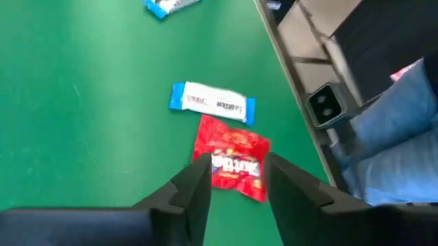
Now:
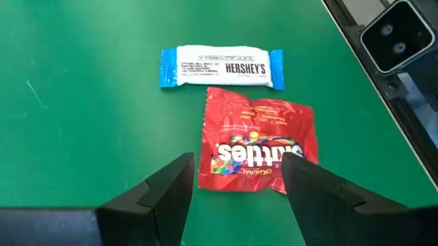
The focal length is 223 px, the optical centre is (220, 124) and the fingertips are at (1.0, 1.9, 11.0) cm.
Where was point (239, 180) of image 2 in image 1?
[216, 179]
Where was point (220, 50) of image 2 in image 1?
[214, 91]
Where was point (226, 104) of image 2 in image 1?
[213, 128]
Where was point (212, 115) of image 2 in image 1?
[203, 134]
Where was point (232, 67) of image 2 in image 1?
[220, 105]
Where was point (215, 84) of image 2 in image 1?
[207, 113]
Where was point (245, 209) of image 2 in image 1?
[217, 200]
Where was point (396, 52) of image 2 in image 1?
[325, 114]
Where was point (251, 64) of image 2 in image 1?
[233, 105]
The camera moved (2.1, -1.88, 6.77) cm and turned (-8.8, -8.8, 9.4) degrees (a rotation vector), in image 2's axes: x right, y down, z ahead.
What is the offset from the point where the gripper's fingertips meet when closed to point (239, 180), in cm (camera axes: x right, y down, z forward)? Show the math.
Same point in image 1: (216, 179)
Lens distortion: small
Without the rotation = (216, 179) rotated by (8.8, 8.8, -9.4) degrees = (256, 141)
Parallax in y = 141 - 180 = -39 px
Pixels from centre = 141 - 124 = 17 px
Depth = (focal length * move down - pixels from centre * move ahead) / parallax = (223 * (-1.88) - 17 * 6.77) / (-39) = (-419.24 - 115.09) / (-39) = -534.33 / (-39) = 13.7 cm
Right of the camera = (x - centre x) * depth / focal length = (239 - 220) * 13.7 / 223 = 1.2 cm
Down from the camera = (y - centre y) * depth / focal length = (180 - 124) * 13.7 / 223 = 3.4 cm
Offset = (right, down, depth) - fingertips = (1.2, 3.4, 13.7) - (1.0, 1.9, 11.0) = (0.2, 1.5, 2.7) cm
If I closed now, would that point be between the fingertips? no
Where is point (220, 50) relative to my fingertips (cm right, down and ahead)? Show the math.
Same point in image 1: (214, 91)
Lens distortion: small
Without the rotation = (214, 91) rotated by (8.8, 8.8, -9.4) degrees = (240, 53)
Parallax in x = 240 - 220 = 20 px
Pixels from centre = 240 - 220 = 20 px
Depth = (focal length * move right - pixels from centre * move ahead) / parallax = (223 * 2.1 - 20 * 6.77) / 20 = (468.3 - 135.4) / 20 = 332.9 / 20 = 16.6 cm
Right of the camera = (x - centre x) * depth / focal length = (220 - 220) * 16.6 / 223 = 0.0 cm
Down from the camera = (y - centre y) * depth / focal length = (50 - 124) * 16.6 / 223 = -5.5 cm
Offset = (right, down, depth) - fingertips = (0.0, -5.5, 16.6) - (1.0, 1.9, 11.0) = (-1.0, -7.4, 5.6) cm
If I closed now, would that point be between the fingertips? no
